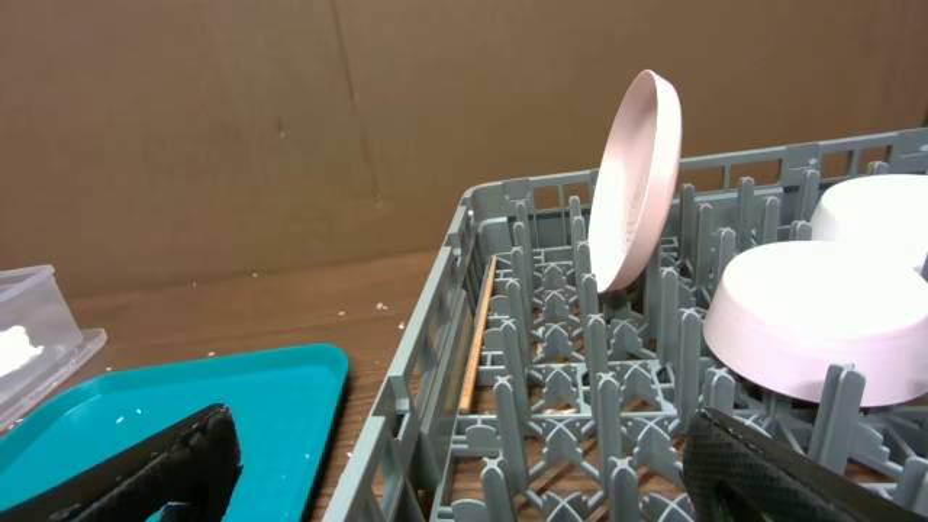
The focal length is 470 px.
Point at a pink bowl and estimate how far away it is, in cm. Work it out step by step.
Location: (640, 226)
Endpoints: (612, 288), (659, 77)
Size in pixels = √((659 - 612)² + (288 - 77)²) = 216 px
True size ≈ 15.3 cm
Depth = focal length · true size / size in pixels = 470 · 15.3 / 216 = 33.3 cm
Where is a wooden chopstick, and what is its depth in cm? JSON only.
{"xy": [490, 270], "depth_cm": 52.0}
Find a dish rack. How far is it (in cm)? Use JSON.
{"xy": [561, 454], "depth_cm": 28.1}
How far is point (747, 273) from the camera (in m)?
0.287
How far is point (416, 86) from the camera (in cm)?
55.8
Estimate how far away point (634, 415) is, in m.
0.296
